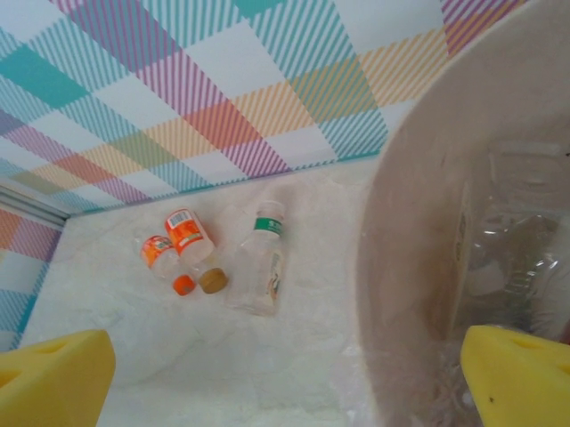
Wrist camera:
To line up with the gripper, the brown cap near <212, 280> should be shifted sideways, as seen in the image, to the right.
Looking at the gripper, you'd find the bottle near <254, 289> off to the left in this shot.
